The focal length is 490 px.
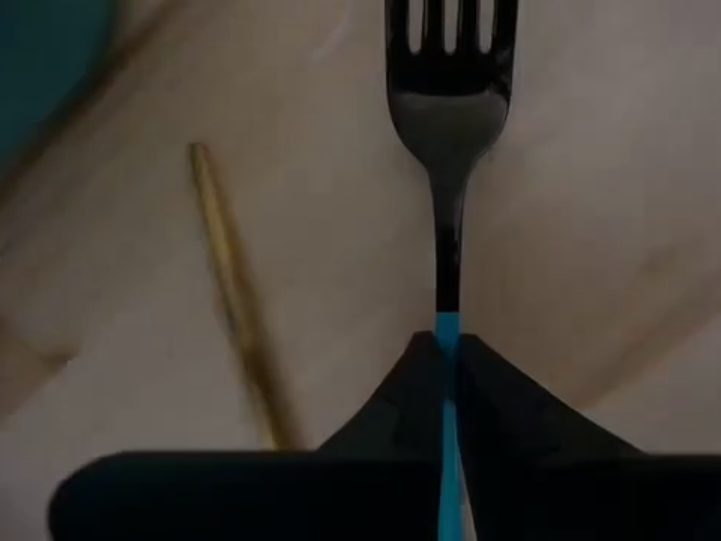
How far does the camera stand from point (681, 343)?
106mm

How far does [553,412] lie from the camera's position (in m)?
0.066

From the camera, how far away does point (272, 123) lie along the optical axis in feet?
0.385

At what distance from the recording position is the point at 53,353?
135 millimetres

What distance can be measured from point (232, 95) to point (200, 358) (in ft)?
0.214

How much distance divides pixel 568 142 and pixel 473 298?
0.042m

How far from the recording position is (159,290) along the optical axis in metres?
0.127

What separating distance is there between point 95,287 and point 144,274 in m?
0.014

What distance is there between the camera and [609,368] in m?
0.110

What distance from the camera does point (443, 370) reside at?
85mm

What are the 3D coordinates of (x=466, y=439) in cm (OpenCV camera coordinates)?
(1.8, 2.9, 8.3)

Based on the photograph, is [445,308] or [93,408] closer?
[445,308]

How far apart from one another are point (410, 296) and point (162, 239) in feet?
0.207

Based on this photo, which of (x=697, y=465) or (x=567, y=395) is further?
(x=567, y=395)

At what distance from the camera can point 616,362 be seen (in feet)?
0.358

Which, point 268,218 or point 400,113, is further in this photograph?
point 268,218

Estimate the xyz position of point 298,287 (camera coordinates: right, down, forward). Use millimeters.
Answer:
(-15, 4, 121)

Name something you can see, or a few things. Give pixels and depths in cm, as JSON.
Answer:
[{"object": "blue-handled fork", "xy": [448, 90], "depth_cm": 9.4}, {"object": "gold-handled utensil", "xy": [232, 286], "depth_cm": 12.4}]
